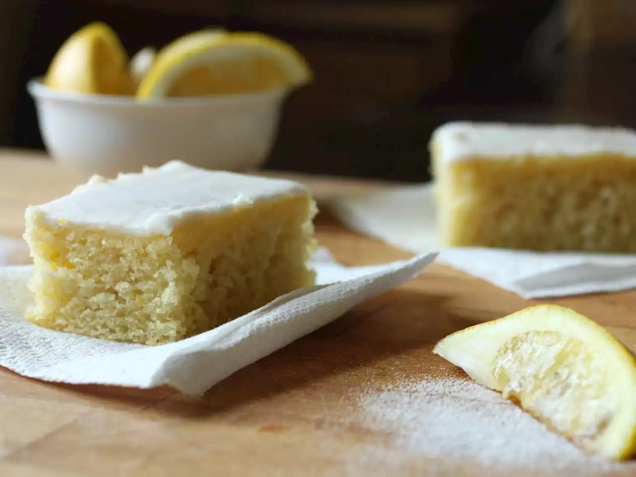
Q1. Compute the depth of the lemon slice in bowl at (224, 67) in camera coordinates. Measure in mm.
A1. 518 mm.

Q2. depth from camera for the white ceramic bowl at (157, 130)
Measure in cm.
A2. 51.3 cm.

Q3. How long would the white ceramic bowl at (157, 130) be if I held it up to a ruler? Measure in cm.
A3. 9.9 cm.

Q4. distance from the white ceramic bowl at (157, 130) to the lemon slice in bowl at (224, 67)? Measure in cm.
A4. 3.9 cm.

